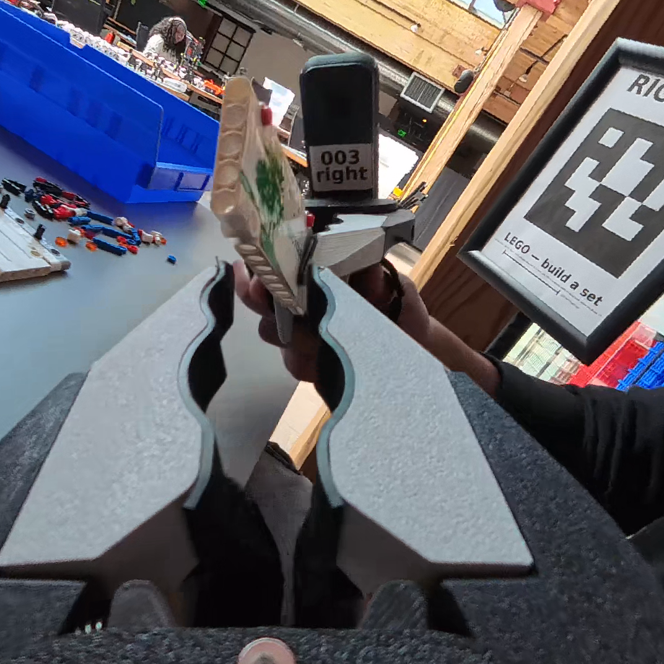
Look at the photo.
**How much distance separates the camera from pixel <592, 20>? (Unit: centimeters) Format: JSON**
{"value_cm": 74.2}

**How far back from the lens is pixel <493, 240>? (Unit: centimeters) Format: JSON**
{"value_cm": 71.3}

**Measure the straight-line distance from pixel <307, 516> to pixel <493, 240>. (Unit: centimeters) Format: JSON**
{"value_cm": 58.3}

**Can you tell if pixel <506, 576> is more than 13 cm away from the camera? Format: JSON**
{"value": false}

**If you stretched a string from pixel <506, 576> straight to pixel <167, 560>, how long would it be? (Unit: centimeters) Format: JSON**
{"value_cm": 4.4}

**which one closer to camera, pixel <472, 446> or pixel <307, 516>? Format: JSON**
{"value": "pixel <472, 446>"}

